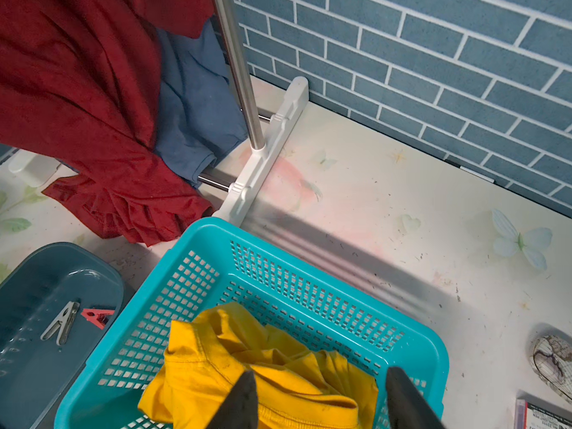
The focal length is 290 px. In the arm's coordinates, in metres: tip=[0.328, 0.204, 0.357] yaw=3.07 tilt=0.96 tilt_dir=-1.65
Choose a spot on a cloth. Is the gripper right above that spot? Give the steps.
Cloth: at (315, 392)
Going straight down, the gripper lands at: (312, 383)
Error right in the image ~ 0.004 m
Error up in the image ~ -0.008 m
Image right, in the arm's axes = (cos(yaw), sin(yaw)) = (cos(3.07), sin(3.07)) = (-0.997, 0.072)
Image up, in the arm's axes = (-sin(yaw), cos(yaw)) = (-0.072, -0.997)
Move = error right * image right + error up * image up = 0.004 * (-0.997, 0.072) + (-0.008) * (-0.072, -0.997) = (-0.003, 0.008) m
Goal = tip + move = (0.328, 0.204) + (-0.003, 0.008) = (0.325, 0.212) m
Length of the move = sqrt((-0.003)**2 + 0.008**2) = 0.009 m
Lined up (within 0.02 m)? 0.009 < 0.02, so yes
